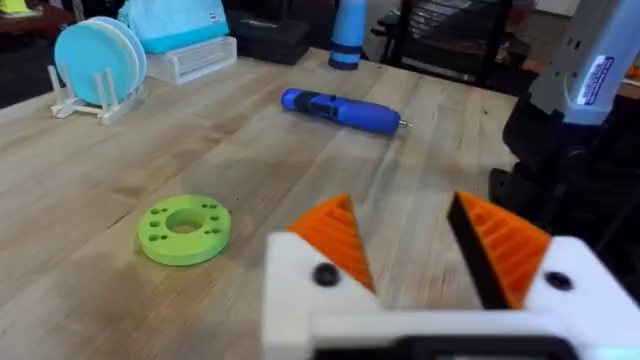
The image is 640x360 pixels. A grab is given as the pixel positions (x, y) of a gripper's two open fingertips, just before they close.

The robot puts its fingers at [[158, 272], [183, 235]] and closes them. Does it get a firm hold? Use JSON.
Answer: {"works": true}

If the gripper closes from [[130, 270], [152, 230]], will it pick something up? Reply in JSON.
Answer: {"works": false, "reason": "finger_hits_object"}

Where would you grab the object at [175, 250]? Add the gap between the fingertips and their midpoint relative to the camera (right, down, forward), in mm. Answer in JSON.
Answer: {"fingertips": [[162, 274], [182, 231]], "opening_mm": 57, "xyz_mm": [-142, 67, 359]}

